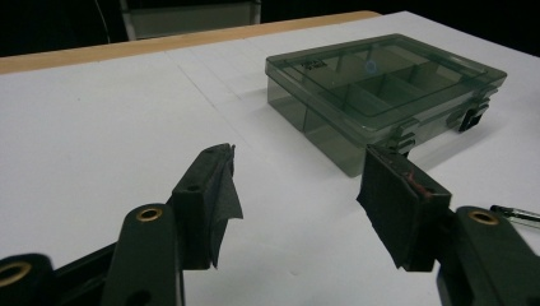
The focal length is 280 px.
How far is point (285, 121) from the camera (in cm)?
26.7
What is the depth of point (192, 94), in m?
0.290
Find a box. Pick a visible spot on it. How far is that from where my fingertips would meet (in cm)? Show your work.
Where the fingertips would meet: at (293, 171), depth ≈ 11.4 cm
Box: at (383, 91), depth ≈ 27.1 cm
Ahead = object depth - fingertip depth = 27.1 - 11.4 = 15.7 cm
Right of the fingertips ≈ 10.2 cm
Down from the fingertips ≈ -6.8 cm
Distance = √(ahead² + right² + down²) = √(15.7² + 10.2² + (-6.8)²) = 19.9 cm
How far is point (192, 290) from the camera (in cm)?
14.6
